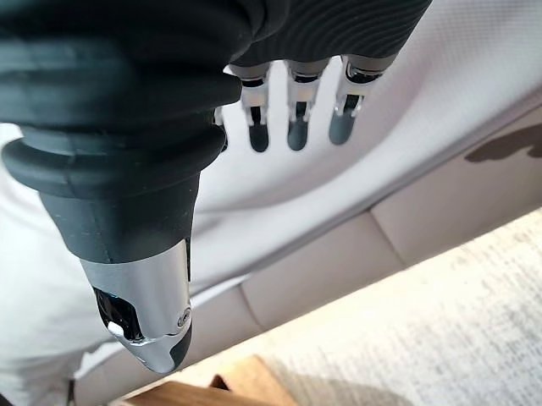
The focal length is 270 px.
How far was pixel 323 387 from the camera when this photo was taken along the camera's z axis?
538 mm

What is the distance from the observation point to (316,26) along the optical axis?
8.5 cm

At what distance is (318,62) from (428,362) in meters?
0.523

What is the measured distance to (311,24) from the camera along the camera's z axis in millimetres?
84

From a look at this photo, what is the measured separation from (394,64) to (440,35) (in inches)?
1.20

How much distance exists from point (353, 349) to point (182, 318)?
1.748ft

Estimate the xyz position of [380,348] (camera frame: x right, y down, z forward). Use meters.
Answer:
(0.219, 0.242, 0.485)

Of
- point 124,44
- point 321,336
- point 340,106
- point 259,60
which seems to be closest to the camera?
point 124,44

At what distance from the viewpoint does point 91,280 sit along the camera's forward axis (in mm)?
63

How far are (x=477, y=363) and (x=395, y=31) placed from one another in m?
0.519

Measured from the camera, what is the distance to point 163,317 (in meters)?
0.069

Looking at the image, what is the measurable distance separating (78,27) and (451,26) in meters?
0.218

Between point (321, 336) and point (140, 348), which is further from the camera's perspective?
point (321, 336)

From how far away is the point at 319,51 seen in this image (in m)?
0.095

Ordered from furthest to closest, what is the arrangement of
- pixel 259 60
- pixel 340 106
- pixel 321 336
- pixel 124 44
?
pixel 321 336 > pixel 340 106 > pixel 259 60 > pixel 124 44

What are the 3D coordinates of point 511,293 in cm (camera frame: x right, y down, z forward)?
(37.5, 11.7, 39.5)

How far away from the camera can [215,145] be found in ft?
0.205

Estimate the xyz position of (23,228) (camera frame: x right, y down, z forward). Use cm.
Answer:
(-31.8, 1.9, 36.0)

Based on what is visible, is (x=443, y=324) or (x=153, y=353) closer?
(x=153, y=353)

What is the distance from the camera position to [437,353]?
0.438 m

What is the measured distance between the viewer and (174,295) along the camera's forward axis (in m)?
0.069

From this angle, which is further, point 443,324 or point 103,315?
point 443,324

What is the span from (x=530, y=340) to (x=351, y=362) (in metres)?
0.272
